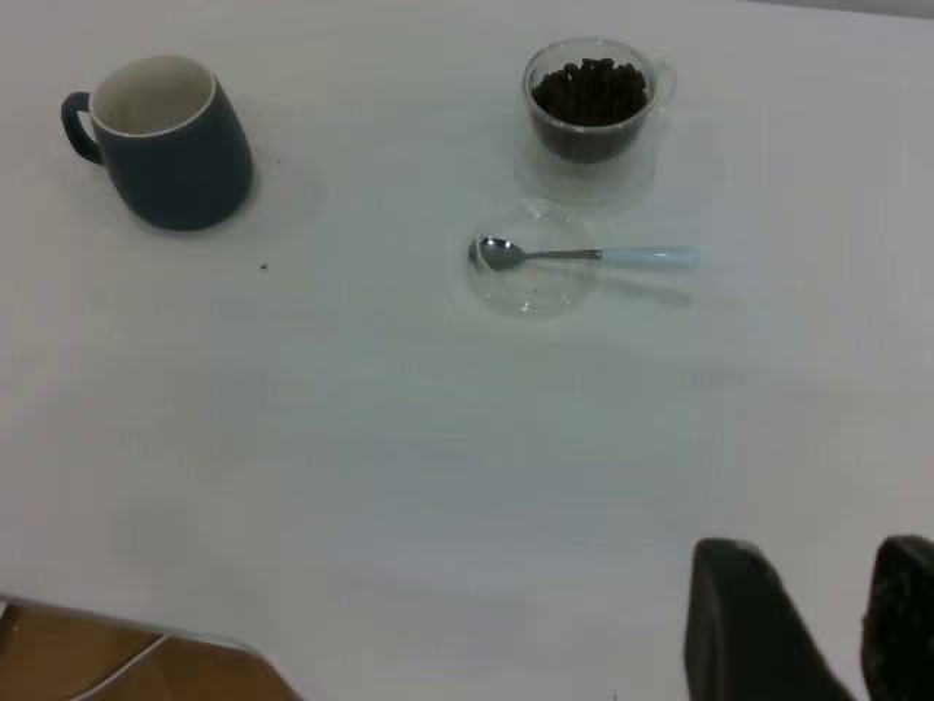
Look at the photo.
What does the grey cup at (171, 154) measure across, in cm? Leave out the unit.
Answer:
9.0
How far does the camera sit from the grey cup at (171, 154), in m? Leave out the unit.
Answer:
0.545
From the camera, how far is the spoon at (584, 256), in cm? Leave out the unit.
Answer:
58.2
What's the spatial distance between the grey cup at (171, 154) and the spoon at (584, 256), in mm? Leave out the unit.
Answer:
266
